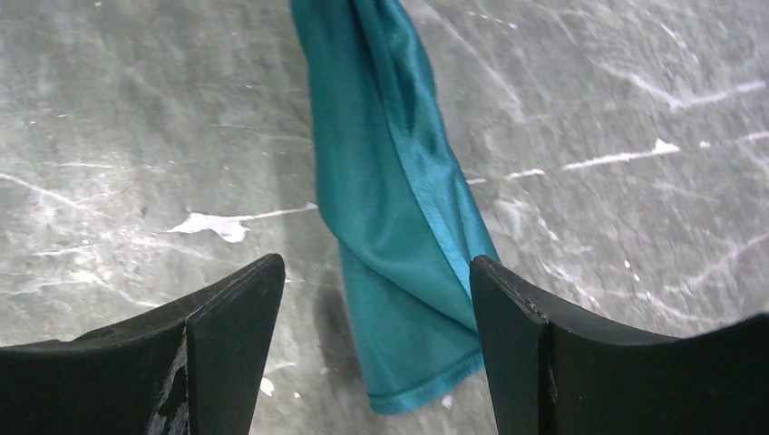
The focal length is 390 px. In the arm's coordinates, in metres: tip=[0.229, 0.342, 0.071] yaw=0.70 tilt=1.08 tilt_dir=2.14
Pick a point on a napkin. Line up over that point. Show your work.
Napkin: pixel (399, 208)
Going straight down, the gripper lands at: (360, 270)
Gap right in the picture: about 0.017 m
Gap up in the picture: about 0.029 m
Picture right, in the arm's axes = (cos(yaw), sin(yaw)) = (cos(0.70), sin(0.70)) = (0.765, 0.644)
Picture up, in the arm's axes = (-sin(yaw), cos(yaw)) = (-0.644, 0.765)
Move = gap right * picture right + gap up * picture up = 0.017 * (0.765, 0.644) + 0.029 * (-0.644, 0.765) = (-0.006, 0.033) m
Target = tip + move = (0.229, 0.342) + (-0.006, 0.033) = (0.223, 0.375) m
Distance to move = sqrt((-0.006)^2 + 0.033^2) = 0.034 m
Lined up before the move (within 0.02 m)? 0.034 >= 0.02, so no
